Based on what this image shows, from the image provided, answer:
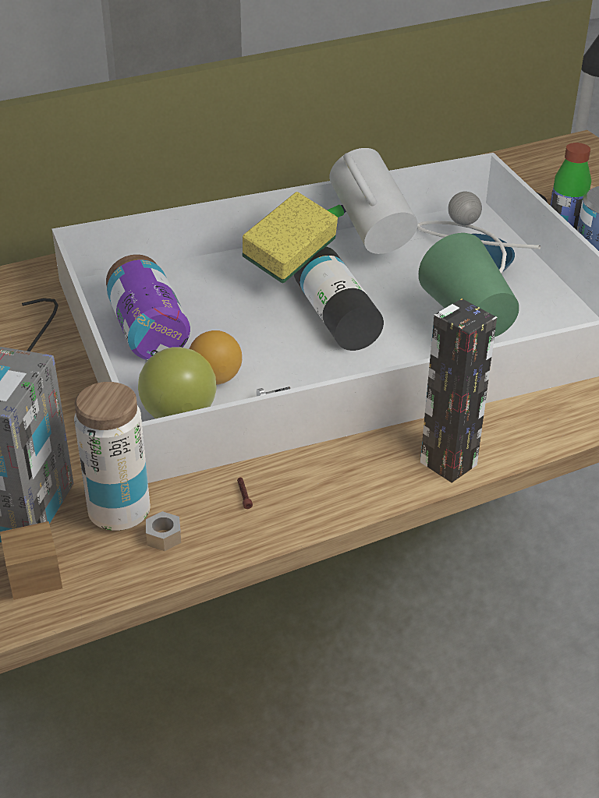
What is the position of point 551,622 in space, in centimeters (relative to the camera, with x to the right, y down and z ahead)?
(44.0, 38.9, 204.1)

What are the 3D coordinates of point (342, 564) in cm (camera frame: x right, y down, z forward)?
(7.9, 30.3, 214.5)

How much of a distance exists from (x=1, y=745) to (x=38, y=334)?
79.3cm

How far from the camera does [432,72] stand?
1.683 m

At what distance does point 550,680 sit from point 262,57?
110.3 cm

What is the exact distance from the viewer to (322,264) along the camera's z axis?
1387 millimetres

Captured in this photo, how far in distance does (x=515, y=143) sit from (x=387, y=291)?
0.517 metres

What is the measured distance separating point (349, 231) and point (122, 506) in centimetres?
60.9

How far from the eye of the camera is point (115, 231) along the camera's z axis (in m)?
1.448

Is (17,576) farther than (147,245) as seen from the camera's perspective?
No

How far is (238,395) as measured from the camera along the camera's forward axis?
1287 millimetres

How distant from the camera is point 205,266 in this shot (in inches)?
58.71

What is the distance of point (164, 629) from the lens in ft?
6.641

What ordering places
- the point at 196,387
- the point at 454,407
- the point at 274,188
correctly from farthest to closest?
the point at 274,188, the point at 196,387, the point at 454,407

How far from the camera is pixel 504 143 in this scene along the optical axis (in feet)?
5.970

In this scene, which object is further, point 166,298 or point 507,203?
point 507,203

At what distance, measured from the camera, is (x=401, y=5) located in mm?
3959
